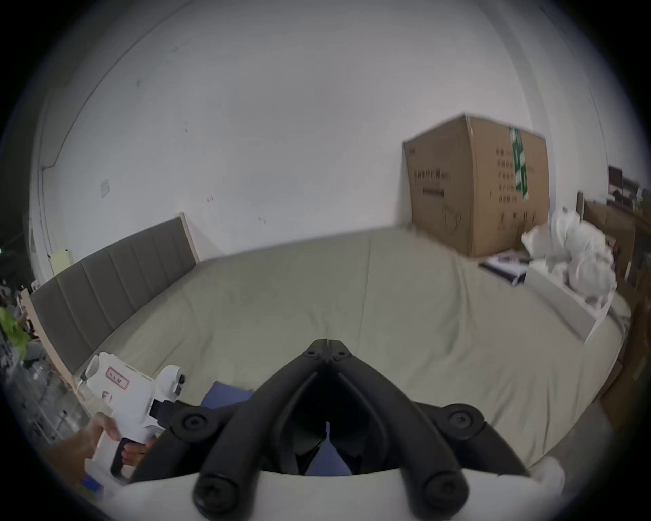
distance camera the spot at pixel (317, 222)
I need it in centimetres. It's 114.1 cm away.
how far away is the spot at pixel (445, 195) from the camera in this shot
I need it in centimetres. About 66.2 cm.
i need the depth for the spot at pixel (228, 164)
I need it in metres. Roughly 1.006 m.
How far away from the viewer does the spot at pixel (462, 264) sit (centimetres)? I'd say 54.0 cm.
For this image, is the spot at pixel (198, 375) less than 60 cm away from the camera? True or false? True
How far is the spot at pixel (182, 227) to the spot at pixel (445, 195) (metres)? 1.540 m
